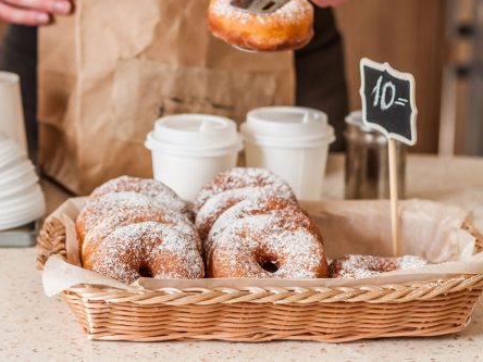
Looking at the wooden stick of sign seen at (x=391, y=121) and the powdered sugar doughnut seen at (x=268, y=249), the one that is larger in reality is the wooden stick of sign.
Width-wise, the wooden stick of sign seen at (x=391, y=121) comes in at 0.04 metres.
Between the powdered sugar doughnut seen at (x=268, y=249) and the brown paper bag, the nearer to the camera turns out to be the powdered sugar doughnut.
